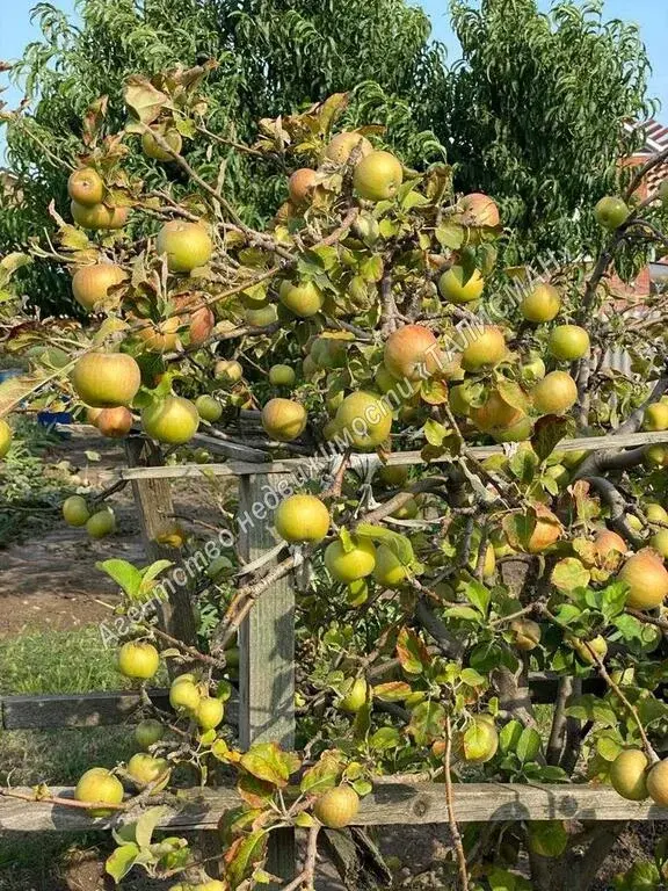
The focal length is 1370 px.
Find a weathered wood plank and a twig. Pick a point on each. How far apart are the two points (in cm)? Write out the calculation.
Weathered wood plank: pixel (267, 659), depth ≈ 167.4 cm
Twig: pixel (188, 649), depth ≈ 156.8 cm
Gap across the image ≈ 9.0 cm
Depth gap = 167.4 - 156.8 = 10.6 cm
Straight-line distance = sqrt(gap across the image^2 + depth gap^2) = sqrt(9.0^2 + 10.6^2) = 13.9 cm
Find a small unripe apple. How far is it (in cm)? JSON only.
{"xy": [106, 379], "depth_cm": 128.6}
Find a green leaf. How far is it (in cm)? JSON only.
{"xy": [270, 763], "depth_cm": 148.9}
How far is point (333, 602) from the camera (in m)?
2.062
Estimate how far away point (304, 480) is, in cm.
166.0
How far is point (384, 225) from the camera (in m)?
1.534
